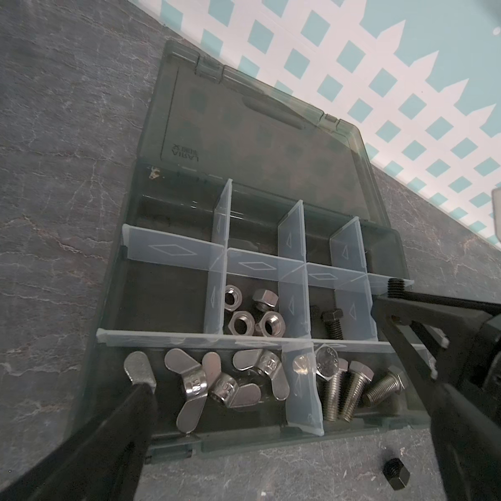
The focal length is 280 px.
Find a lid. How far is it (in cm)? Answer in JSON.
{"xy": [226, 127], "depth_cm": 33.9}
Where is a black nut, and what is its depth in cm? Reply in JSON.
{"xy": [396, 474], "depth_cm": 25.9}
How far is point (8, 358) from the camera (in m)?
0.180
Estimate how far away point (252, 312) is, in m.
0.266
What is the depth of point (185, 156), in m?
0.280
